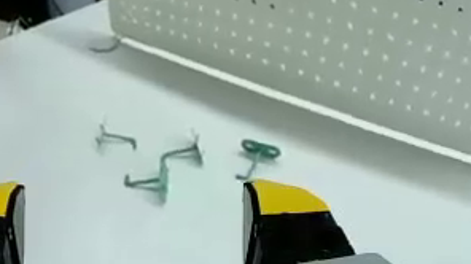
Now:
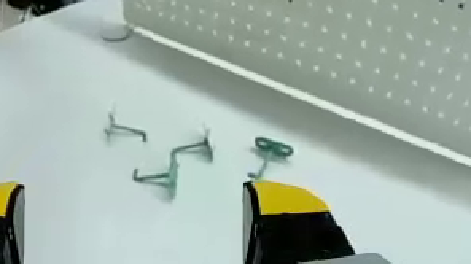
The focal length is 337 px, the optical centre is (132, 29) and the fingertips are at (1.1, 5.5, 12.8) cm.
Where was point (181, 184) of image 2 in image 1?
[172, 189]
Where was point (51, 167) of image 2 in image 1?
[46, 175]
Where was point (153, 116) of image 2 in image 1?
[143, 124]
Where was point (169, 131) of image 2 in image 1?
[158, 137]
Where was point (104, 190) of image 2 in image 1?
[97, 195]
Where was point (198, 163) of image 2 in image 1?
[188, 167]
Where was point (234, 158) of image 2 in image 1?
[223, 161]
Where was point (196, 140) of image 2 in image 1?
[185, 145]
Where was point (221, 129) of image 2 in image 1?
[210, 134]
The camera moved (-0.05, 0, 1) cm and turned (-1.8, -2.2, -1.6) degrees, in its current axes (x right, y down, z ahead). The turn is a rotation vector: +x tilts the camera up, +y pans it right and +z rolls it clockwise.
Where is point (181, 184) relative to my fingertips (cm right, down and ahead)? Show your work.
Match in image 1: (172, 189)
Lens distortion: too large to triangulate
Depth by eye ~ 29.3 cm
Right of the camera ~ 4.6 cm
Down from the camera ~ 14.7 cm
Offset = (right, down, depth) - fingertips = (4.6, 14.7, 29.3) - (1.1, 5.5, 12.8) = (3.5, 9.2, 16.5) cm
Between the fingers? no
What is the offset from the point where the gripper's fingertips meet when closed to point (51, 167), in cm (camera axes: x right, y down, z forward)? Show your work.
Match in image 1: (46, 175)
Lens distortion: too large to triangulate
Depth by eye ~ 31.7 cm
Right of the camera ~ -8.3 cm
Down from the camera ~ 14.1 cm
Offset = (right, down, depth) - fingertips = (-8.3, 14.1, 31.7) - (1.1, 5.5, 12.8) = (-9.4, 8.6, 18.9) cm
Between the fingers? no
